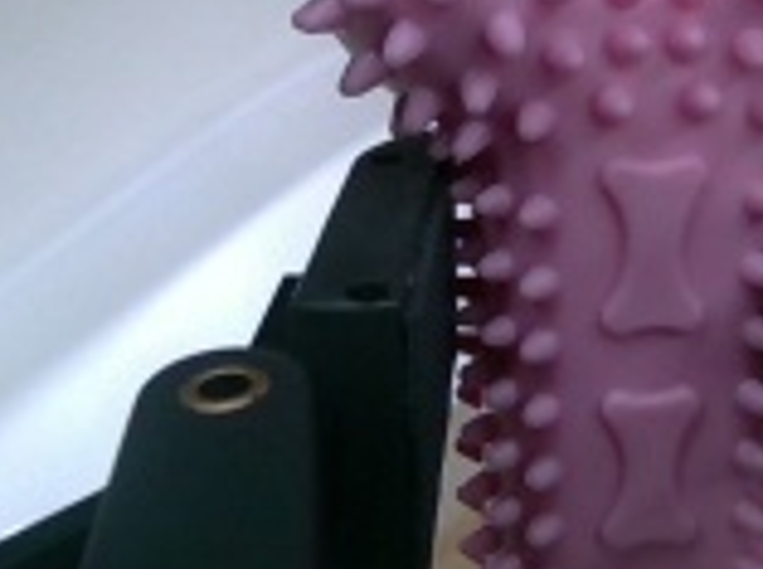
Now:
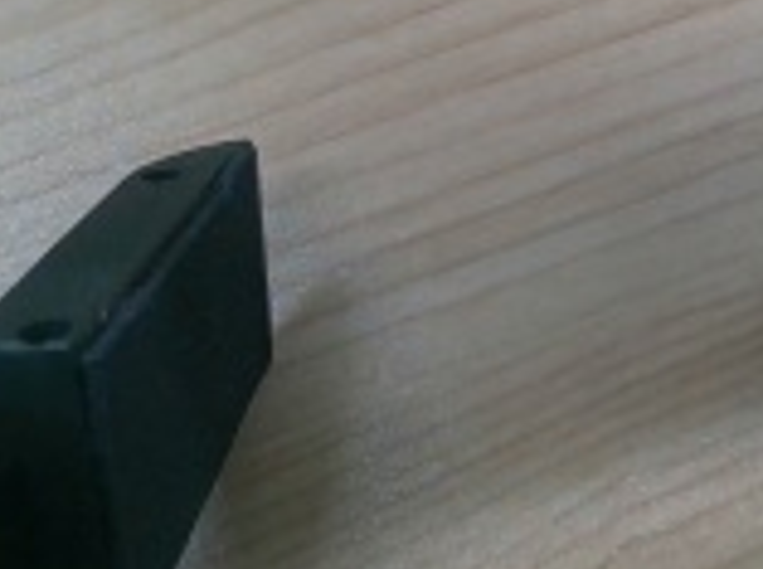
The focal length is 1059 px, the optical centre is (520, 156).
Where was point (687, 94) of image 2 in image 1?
out of view
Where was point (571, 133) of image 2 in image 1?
out of view
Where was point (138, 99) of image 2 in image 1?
out of view
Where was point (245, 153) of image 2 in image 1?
on the gripper
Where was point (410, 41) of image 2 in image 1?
out of view
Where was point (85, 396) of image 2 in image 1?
on the gripper
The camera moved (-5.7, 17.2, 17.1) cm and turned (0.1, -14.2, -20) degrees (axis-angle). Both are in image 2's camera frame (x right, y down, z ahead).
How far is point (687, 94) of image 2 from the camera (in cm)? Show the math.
In image 1: out of view, so can't triangulate
Depth by eye: about 12.2 cm
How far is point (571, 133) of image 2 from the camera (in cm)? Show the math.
In image 1: out of view, so can't triangulate
Depth by eye: about 12.0 cm
